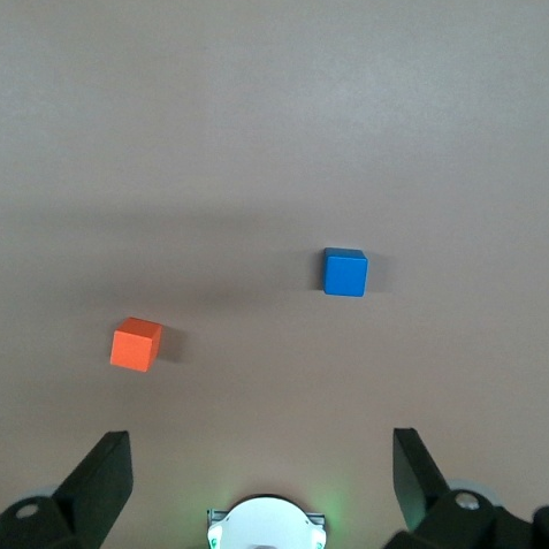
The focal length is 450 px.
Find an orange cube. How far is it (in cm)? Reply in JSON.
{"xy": [136, 341], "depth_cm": 57.1}
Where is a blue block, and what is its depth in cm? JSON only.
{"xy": [347, 266], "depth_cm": 54.0}
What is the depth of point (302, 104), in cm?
53.5
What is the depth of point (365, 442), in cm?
66.6
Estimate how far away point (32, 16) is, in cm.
51.0
